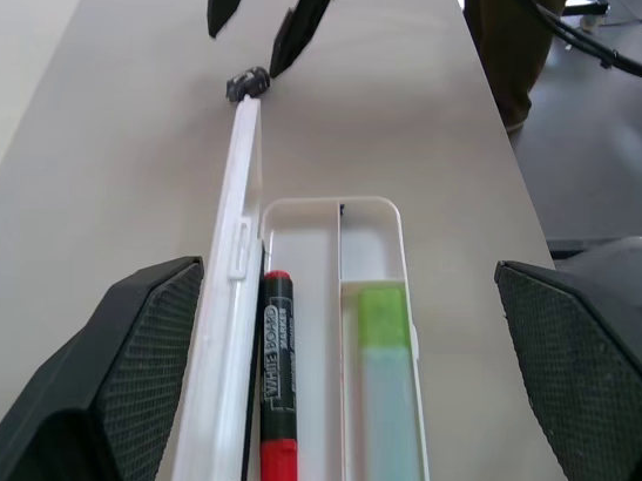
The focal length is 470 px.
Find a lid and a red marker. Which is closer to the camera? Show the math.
Lid: at (215, 402), depth ≈ 14.1 cm
Red marker: at (277, 361), depth ≈ 23.1 cm
Comparison: 14.1 < 23.1
Closer to the camera: lid
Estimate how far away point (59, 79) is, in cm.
40.0
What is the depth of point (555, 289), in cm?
8.0
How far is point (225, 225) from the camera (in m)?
0.173
